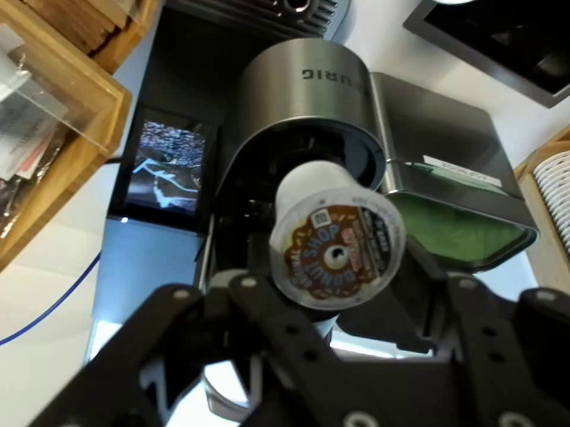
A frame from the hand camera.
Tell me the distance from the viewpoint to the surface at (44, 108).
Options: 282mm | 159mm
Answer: 282mm
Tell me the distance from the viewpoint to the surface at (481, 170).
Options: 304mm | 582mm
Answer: 582mm
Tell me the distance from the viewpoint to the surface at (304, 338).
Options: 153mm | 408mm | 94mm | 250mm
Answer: 94mm
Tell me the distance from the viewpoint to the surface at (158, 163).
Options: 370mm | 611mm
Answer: 370mm
